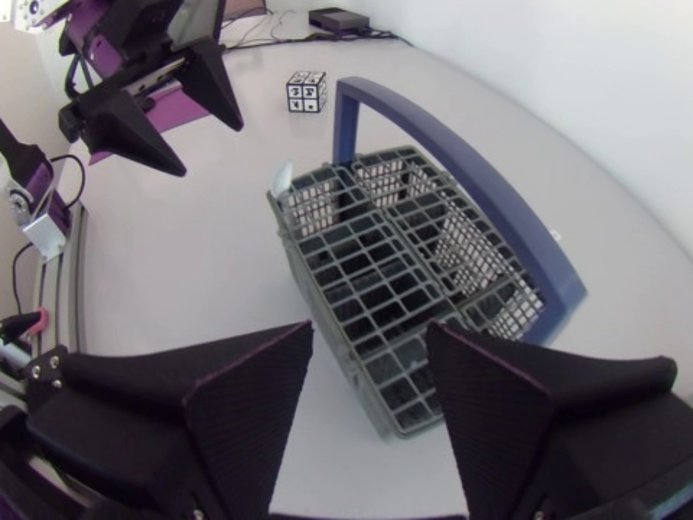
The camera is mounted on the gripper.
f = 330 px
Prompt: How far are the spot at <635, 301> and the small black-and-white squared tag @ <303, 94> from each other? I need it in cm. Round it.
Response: ~63 centimetres

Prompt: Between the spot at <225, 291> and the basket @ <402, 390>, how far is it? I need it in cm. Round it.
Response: ~25 centimetres

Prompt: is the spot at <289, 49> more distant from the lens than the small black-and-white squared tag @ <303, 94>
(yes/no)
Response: Yes

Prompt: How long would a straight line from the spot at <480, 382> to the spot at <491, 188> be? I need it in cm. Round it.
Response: ~9 centimetres

